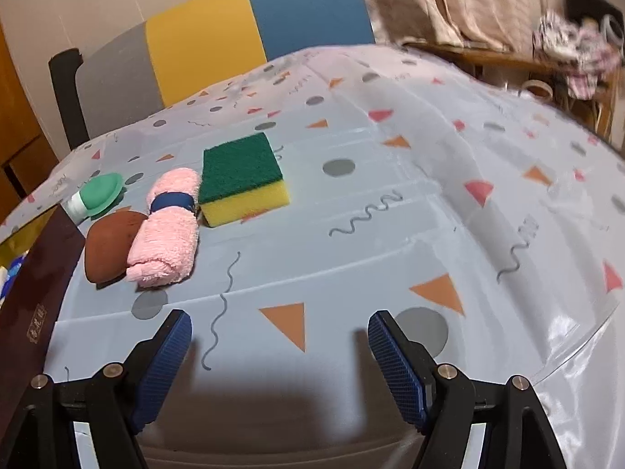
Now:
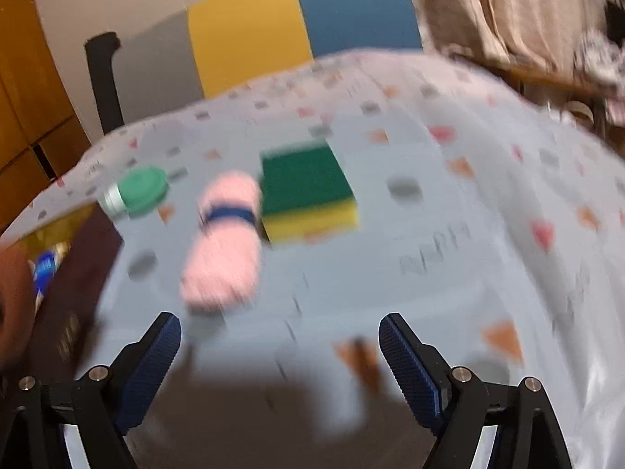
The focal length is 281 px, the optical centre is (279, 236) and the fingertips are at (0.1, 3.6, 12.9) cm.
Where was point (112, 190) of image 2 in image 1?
[75, 196]
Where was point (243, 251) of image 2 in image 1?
[180, 233]
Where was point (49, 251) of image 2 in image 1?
[20, 256]
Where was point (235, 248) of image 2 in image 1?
[172, 230]
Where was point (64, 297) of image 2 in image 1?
[33, 292]
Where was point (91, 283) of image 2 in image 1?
[58, 281]
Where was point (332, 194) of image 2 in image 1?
[263, 177]
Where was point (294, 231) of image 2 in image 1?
[232, 215]
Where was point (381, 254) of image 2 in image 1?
[311, 225]
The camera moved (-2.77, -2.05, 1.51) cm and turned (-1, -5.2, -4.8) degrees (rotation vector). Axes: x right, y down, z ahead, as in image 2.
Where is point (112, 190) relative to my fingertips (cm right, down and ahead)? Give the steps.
In image 1: (75, 196)
Lens distortion: too large to triangulate
Depth ≈ 28.5 cm
Right of the camera ≈ -19.5 cm
Down from the camera ≈ -5.5 cm
From the fingertips = (right, down, depth) − fingertips = (-19.5, -5.5, 28.5) − (0.1, 3.6, 12.9) = (-19.6, -9.1, 15.6) cm
Would the fingertips close on that exact spot? no
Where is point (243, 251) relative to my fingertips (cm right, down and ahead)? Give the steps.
In image 1: (180, 233)
Lens distortion: too large to triangulate
Depth ≈ 17.4 cm
Right of the camera = (x − centre x) × depth / focal length = (243 − 279) × 17.4 / 281 = -2.2 cm
Down from the camera = (y − centre y) × depth / focal length = (251 − 236) × 17.4 / 281 = 0.9 cm
From the fingertips = (right, down, depth) − fingertips = (-2.2, 0.9, 17.4) − (0.1, 3.6, 12.9) = (-2.3, -2.7, 4.5) cm
Would the fingertips close on that exact spot? no
